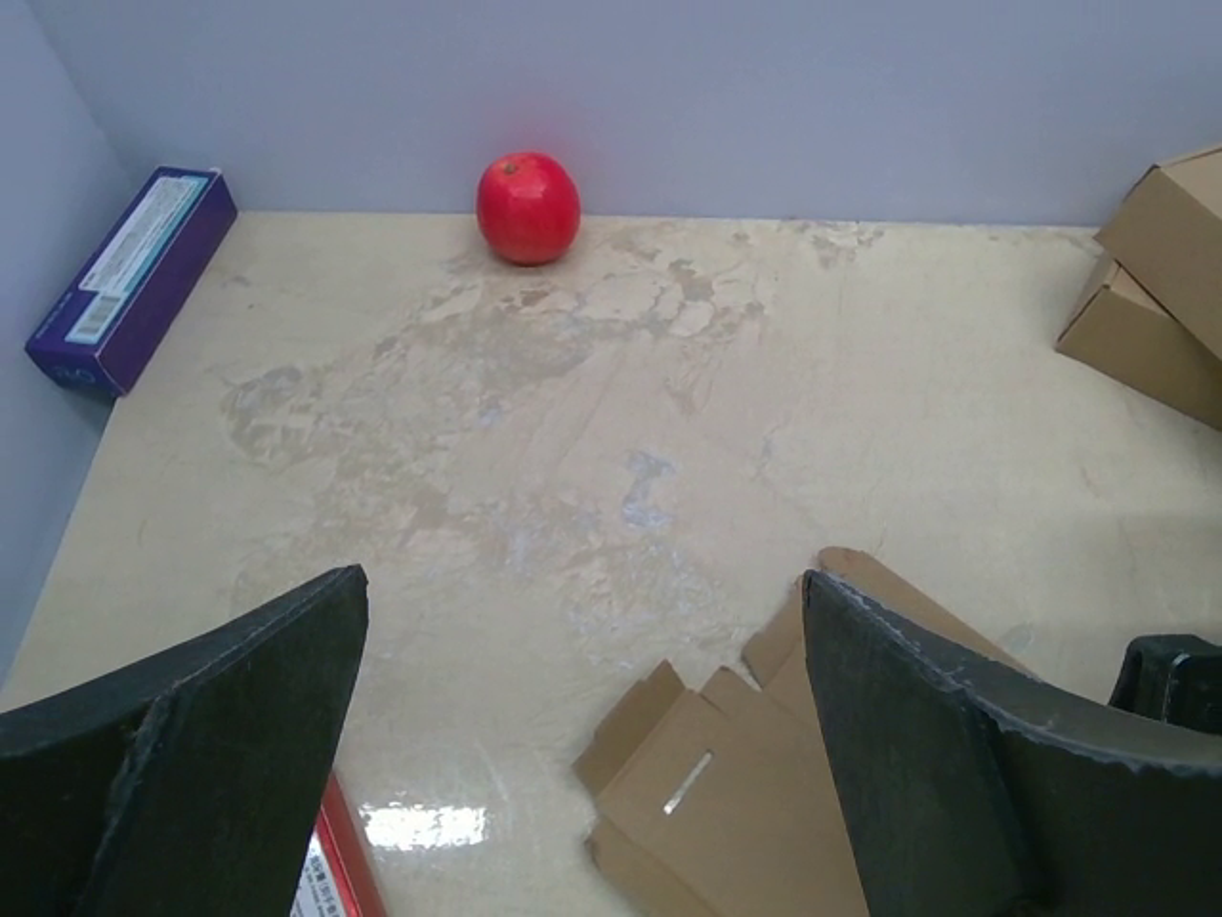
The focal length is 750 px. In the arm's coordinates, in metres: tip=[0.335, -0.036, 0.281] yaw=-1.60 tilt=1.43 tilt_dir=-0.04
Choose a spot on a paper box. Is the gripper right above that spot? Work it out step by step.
Paper box: pixel (711, 784)
Spot straight below the gripper: (579, 814)
Gap right in the picture: about 0.069 m
Gap up in the picture: about 0.015 m
Picture right, in the arm's axes = (cos(yaw), sin(yaw)) = (cos(-1.60), sin(-1.60)) = (-0.029, -1.000)
Picture up, in the arm's axes = (-sin(yaw), cos(yaw)) = (1.000, -0.029)
Move = gap right * picture right + gap up * picture up = 0.069 * (-0.029, -1.000) + 0.015 * (1.000, -0.029) = (0.013, -0.069) m
New position = tip + move = (0.335, -0.036) + (0.013, -0.069) = (0.348, -0.105) m
Distance to move = sqrt(0.013^2 + (-0.069)^2) = 0.070 m
Lined up (within 0.02 m)? 0.070 >= 0.02, so no
